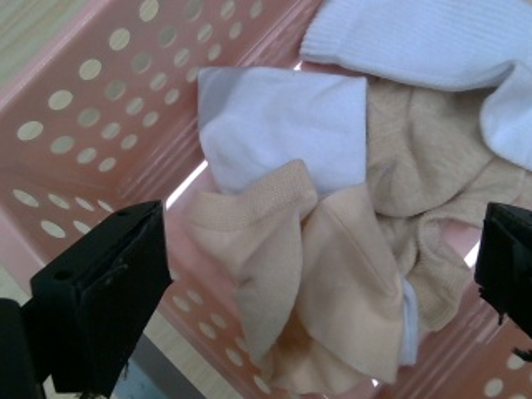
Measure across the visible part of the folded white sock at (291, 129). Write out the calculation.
Real size: about 8.0 cm
Opposite edges: (199, 128), (365, 131)
Size in the image = sqrt((365 - 199)^2 + (131 - 128)^2) = 166 px
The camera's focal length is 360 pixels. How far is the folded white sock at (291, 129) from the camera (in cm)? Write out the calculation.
Distance = focal length * real size / size in the image = 360 * 8.0 / 166 = 17.3 cm
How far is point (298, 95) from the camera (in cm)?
17.2
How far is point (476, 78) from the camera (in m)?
0.154
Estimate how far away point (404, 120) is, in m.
0.172
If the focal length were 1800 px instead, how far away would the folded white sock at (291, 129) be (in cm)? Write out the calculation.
Distance = focal length * real size / size in the image = 1800 * 8.0 / 166 = 86.7 cm
